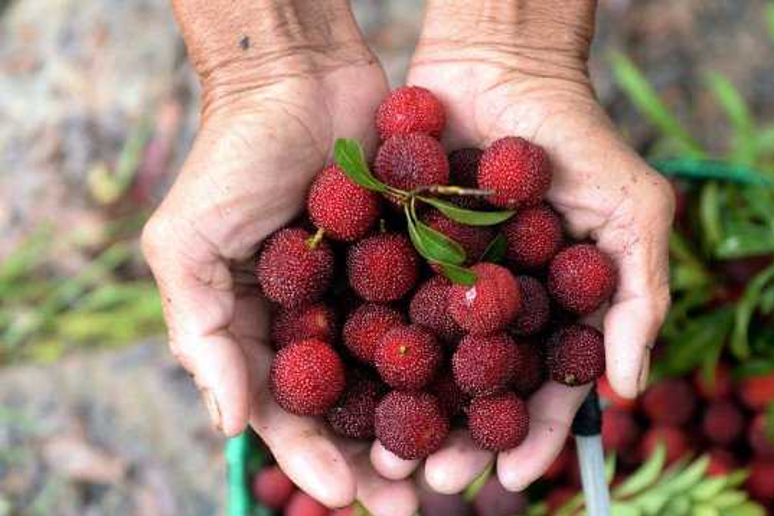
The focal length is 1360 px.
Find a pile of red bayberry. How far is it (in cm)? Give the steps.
Position in the image: (433, 303)
Edge pixels: (280, 404), (548, 188)
Size in pixels = √((548 − 280)² + (404 − 188)²) = 344 px
Actual size ≈ 12.0 cm
Depth = focal length × actual size / size in pixels = 1360 × 12.0 / 344 = 47.4 cm
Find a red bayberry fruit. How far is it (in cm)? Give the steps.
Position in the image: (515, 172)
Edge pixels: (479, 165), (549, 180)
Size in pixels = √((549 − 479)² + (180 − 165)²) = 72 px
Actual size ≈ 2.5 cm
Depth = focal length × actual size / size in pixels = 1360 × 2.5 / 72 = 47.2 cm
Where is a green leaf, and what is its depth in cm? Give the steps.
Position in the image: (650, 103)
Edge pixels: (611, 56), (698, 156)
Size in pixels = √((698 − 611)² + (156 − 56)²) = 133 px
Actual size ≈ 6.4 cm
Depth = focal length × actual size / size in pixels = 1360 × 6.4 / 133 = 65.4 cm
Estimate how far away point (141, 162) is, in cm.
76.0
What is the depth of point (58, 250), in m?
0.741
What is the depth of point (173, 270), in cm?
45.4
